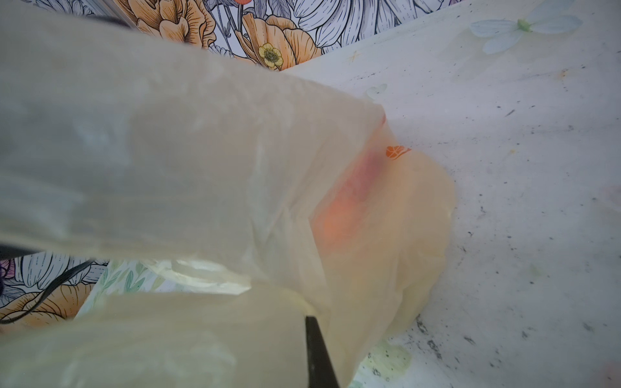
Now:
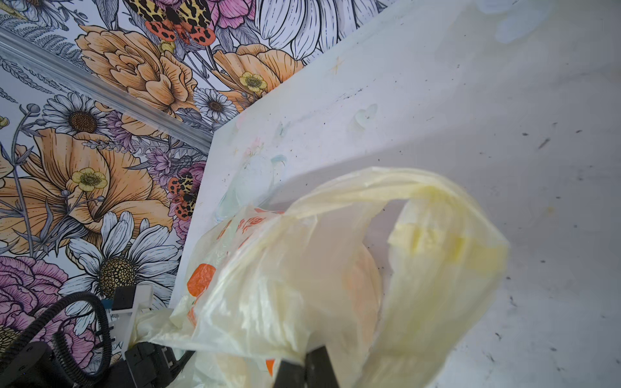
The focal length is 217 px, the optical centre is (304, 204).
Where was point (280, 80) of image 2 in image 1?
[296, 62]
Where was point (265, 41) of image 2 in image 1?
[295, 19]
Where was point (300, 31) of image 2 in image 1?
[328, 20]
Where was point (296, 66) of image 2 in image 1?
[314, 52]
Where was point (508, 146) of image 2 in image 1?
[486, 114]
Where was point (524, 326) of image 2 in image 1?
[489, 224]
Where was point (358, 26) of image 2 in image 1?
[376, 33]
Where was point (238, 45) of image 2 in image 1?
[270, 14]
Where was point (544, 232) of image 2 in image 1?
[507, 165]
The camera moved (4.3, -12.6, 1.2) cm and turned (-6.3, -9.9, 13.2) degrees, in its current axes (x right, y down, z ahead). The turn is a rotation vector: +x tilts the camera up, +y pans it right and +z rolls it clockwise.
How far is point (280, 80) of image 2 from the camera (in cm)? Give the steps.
In image 1: (296, 62)
Lens distortion: small, but non-square pixels can throw off triangulation
Depth ≈ 50.6 cm
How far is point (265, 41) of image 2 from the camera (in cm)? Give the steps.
In image 1: (295, 19)
Lens distortion: small, but non-square pixels can throw off triangulation
Depth ≈ 42.2 cm
